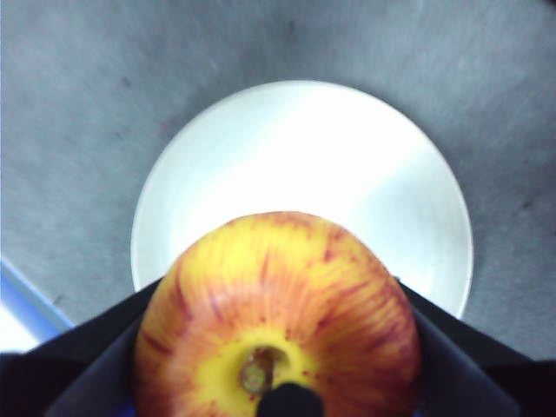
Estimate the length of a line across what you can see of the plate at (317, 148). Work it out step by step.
Actual span ≈ 19.5 cm
Edge pixels: (146, 179), (465, 205)
Apparent span = √((465 − 146)² + (205 − 179)²) = 320 px
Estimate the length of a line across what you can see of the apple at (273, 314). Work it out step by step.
Actual span ≈ 6.3 cm
Edge pixels: (145, 314), (412, 314)
Apparent span = 412 − 145 = 267 px
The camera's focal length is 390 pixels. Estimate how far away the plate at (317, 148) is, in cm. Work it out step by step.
Depth = focal length × actual span ÷ apparent span = 390 × 19.5 ÷ 320 = 23.8 cm
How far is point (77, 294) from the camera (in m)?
0.271
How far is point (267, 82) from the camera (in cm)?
26.6
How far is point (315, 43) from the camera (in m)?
0.265
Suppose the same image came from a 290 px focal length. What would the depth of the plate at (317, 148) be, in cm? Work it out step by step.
Depth = focal length × actual span ÷ apparent span = 290 × 19.5 ÷ 320 = 17.7 cm
